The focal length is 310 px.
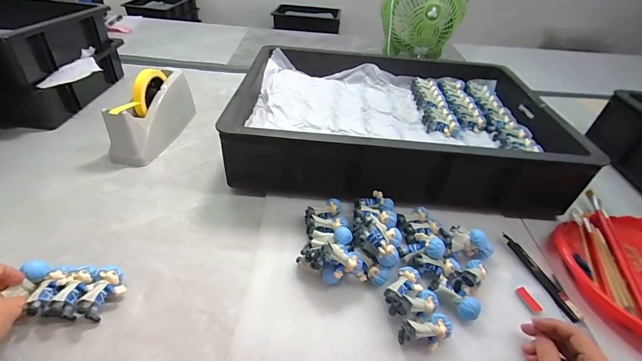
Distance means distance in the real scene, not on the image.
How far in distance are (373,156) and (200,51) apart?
2.672 feet

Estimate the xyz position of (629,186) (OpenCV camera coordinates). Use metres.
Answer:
(0.610, 0.012, 0.615)

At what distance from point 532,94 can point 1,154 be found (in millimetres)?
1006

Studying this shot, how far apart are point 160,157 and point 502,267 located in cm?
60.2

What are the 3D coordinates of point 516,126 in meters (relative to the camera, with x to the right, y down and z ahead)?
(0.381, -0.104, 0.605)

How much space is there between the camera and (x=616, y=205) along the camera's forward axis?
24.44 inches

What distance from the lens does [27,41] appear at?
55.7cm

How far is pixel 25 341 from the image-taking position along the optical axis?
1.118 feet

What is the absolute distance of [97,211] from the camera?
0.482 m

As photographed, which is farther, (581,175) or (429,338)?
(581,175)

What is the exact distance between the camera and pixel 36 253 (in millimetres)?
415

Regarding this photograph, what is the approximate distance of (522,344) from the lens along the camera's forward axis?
36.7 centimetres

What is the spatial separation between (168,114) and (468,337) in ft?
2.081

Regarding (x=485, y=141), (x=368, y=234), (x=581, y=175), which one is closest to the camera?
(x=368, y=234)

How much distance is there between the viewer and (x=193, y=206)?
0.506 meters

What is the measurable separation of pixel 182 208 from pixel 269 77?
0.342 metres

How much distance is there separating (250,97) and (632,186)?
2.495 ft

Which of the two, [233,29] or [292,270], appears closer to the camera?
[292,270]

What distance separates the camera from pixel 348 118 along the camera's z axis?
2.059 ft

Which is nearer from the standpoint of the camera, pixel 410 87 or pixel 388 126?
pixel 388 126

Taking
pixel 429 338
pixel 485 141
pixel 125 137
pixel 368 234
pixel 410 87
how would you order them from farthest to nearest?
pixel 410 87 → pixel 485 141 → pixel 125 137 → pixel 368 234 → pixel 429 338

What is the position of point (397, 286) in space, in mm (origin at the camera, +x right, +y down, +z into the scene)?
(95, 131, 385)

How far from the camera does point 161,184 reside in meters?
0.534
